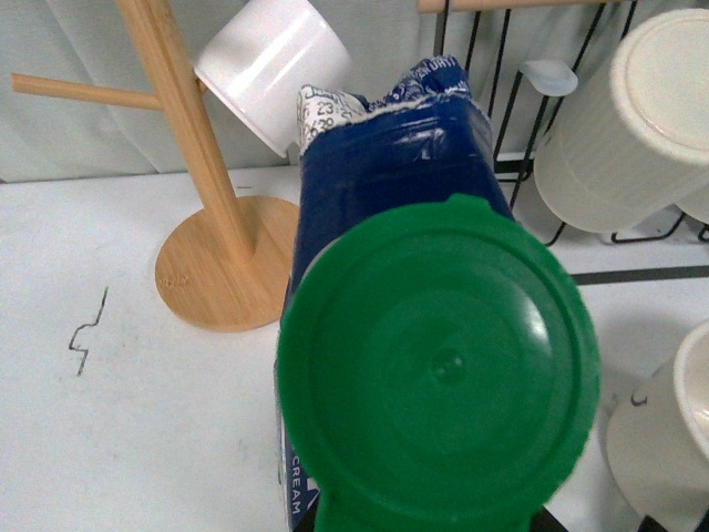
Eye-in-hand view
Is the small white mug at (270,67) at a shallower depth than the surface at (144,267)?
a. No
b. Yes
b.
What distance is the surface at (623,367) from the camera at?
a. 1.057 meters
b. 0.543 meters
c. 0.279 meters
c.
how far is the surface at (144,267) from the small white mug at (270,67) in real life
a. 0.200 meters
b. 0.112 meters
a.
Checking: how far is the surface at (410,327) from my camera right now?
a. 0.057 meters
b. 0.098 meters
a.
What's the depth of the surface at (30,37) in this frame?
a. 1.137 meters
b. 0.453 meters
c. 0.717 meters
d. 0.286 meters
d.
